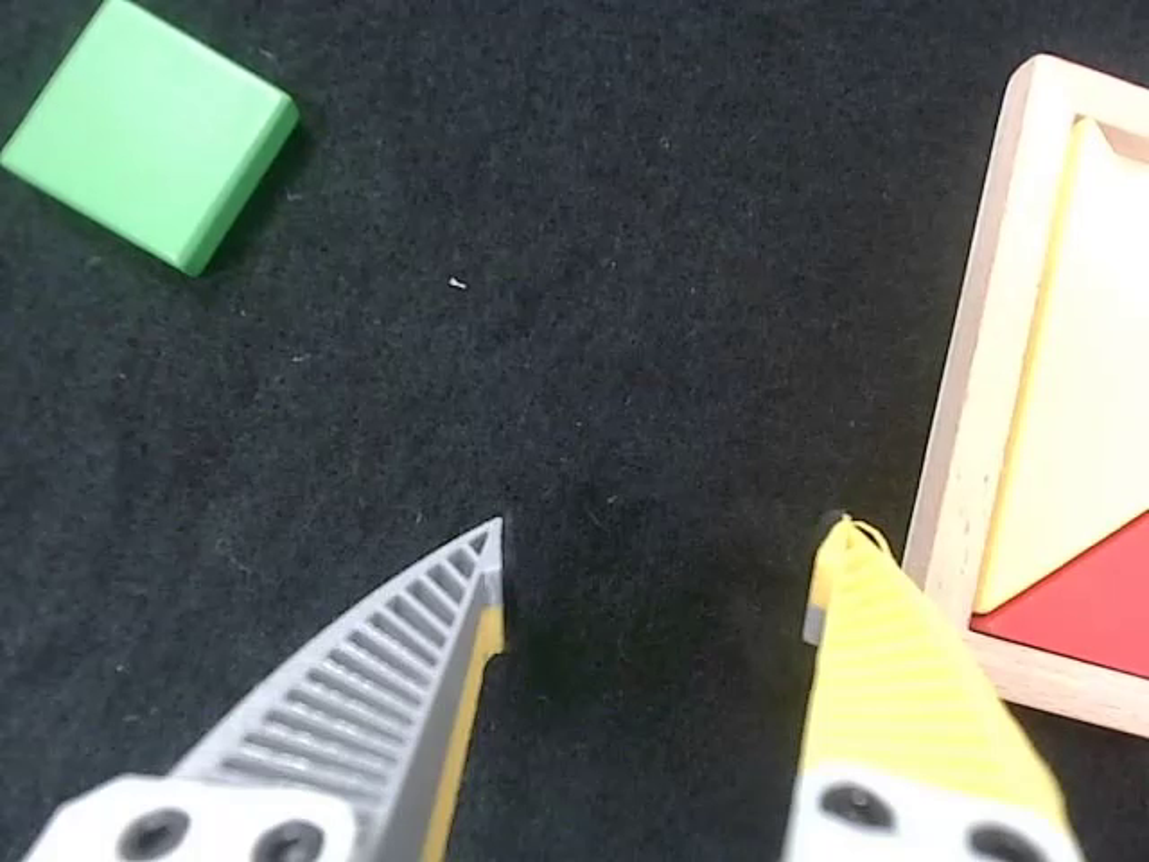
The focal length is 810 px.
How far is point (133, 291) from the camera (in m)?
0.145
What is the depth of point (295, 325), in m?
0.147
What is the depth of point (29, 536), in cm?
14.0
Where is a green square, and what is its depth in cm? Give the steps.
Pixel: (151, 128)
Edge pixels: (52, 75), (253, 195)
Size in pixels = √((253 − 52)² + (195 − 75)²) = 234 px
Real size ≈ 3.9 cm
Depth = focal length × real size / size in pixels = 810 × 3.9 / 234 = 13.5 cm
